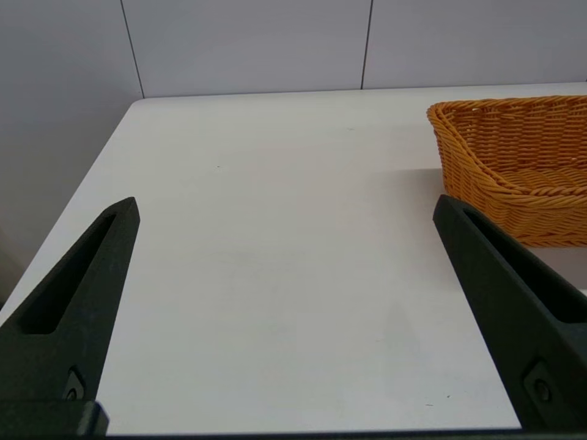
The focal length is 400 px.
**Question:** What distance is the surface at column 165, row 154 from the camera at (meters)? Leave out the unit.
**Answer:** 0.537

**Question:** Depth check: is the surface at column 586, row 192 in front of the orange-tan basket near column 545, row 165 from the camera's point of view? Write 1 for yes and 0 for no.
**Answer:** 1

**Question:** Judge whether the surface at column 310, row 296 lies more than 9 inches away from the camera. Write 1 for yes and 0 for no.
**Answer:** 1

